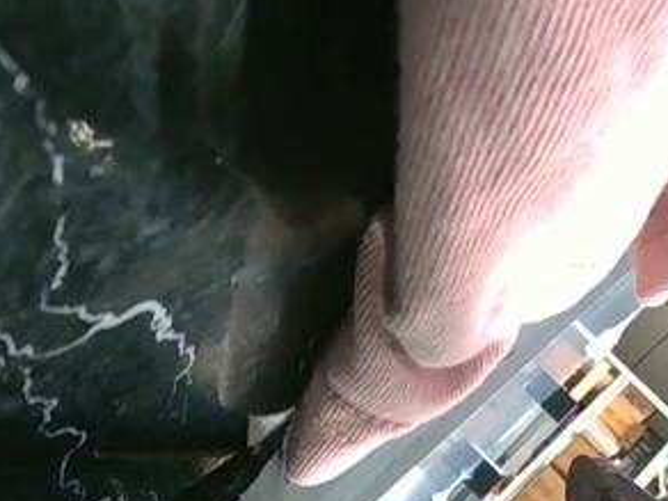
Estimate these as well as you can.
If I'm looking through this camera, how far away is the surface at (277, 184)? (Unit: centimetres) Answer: 8.5 centimetres
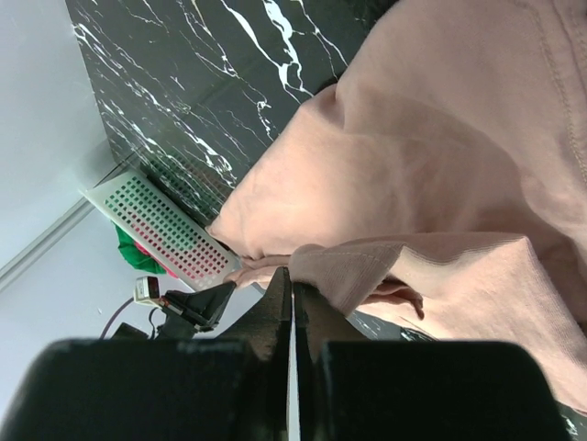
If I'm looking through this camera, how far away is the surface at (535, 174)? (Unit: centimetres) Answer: 13.3 centimetres
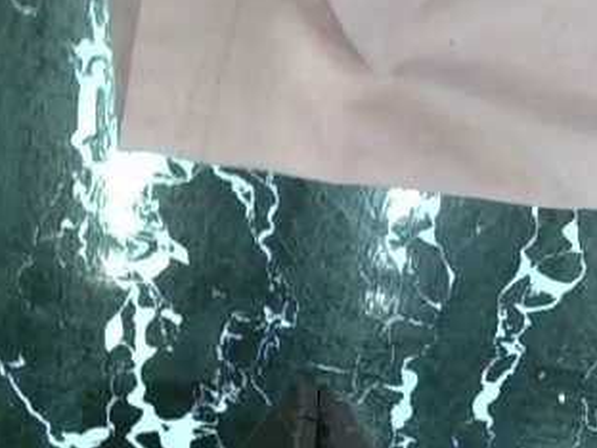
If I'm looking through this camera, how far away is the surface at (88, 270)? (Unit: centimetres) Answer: 26.7 centimetres
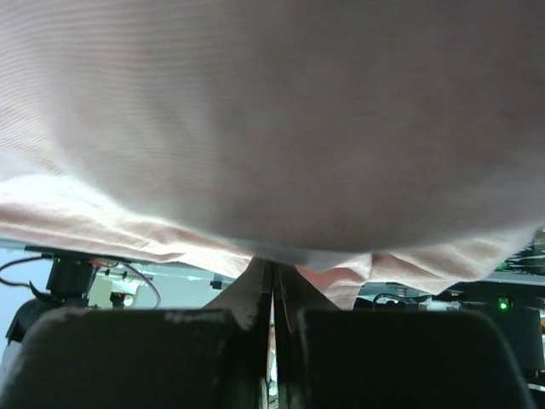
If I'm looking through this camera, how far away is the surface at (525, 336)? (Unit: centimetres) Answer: 28.1 centimetres
